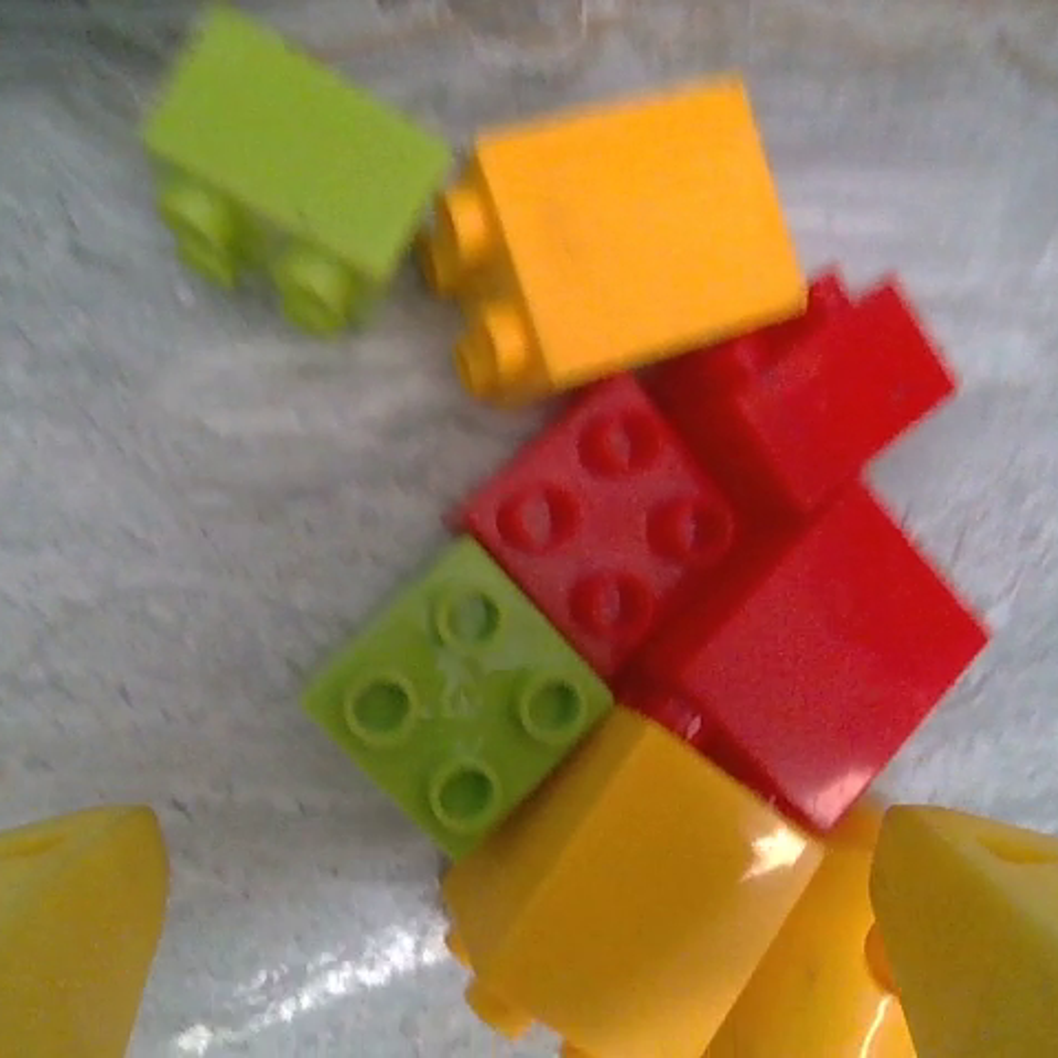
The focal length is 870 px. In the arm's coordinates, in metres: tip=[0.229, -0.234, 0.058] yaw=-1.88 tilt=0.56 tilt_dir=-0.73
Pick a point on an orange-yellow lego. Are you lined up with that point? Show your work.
Orange-yellow lego: at (607, 241)
Going straight down, the gripper lands at: (478, 806)
Gap right in the picture ~ 0.014 m
Gap up in the picture ~ 0.072 m
Picture right, in the arm's axes = (cos(yaw), sin(yaw)) = (cos(-1.88), sin(-1.88)) = (-0.304, -0.953)
Picture up, in the arm's axes = (-sin(yaw), cos(yaw)) = (0.953, -0.304)
Move = gap right * picture right + gap up * picture up = 0.014 * (-0.304, -0.953) + 0.072 * (0.953, -0.304) = (0.064, -0.035) m
Goal = tip + move = (0.229, -0.234) + (0.064, -0.035) = (0.293, -0.269) m
Distance to move = sqrt(0.064**2 + (-0.035)**2) = 0.073 m
Lined up (within 0.02 m)? 0.073 >= 0.02, so no
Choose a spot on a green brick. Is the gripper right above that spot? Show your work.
Green brick: at (459, 695)
Going straight down, the gripper lands at: (478, 806)
Gap right in the picture ~ -0.002 m
Gap up in the picture ~ 0.014 m
Picture right, in the arm's axes = (cos(yaw), sin(yaw)) = (cos(-1.88), sin(-1.88)) = (-0.304, -0.953)
Picture up, in the arm's axes = (-sin(yaw), cos(yaw)) = (0.953, -0.304)
Move = gap right * picture right + gap up * picture up = -0.002 * (-0.304, -0.953) + 0.014 * (0.953, -0.304) = (0.014, -0.002) m
Goal = tip + move = (0.229, -0.234) + (0.014, -0.002) = (0.243, -0.236) m
Distance to move = sqrt(0.014**2 + (-0.002)**2) = 0.014 m
Lined up (within 0.02 m)? 0.014 < 0.02, so yes
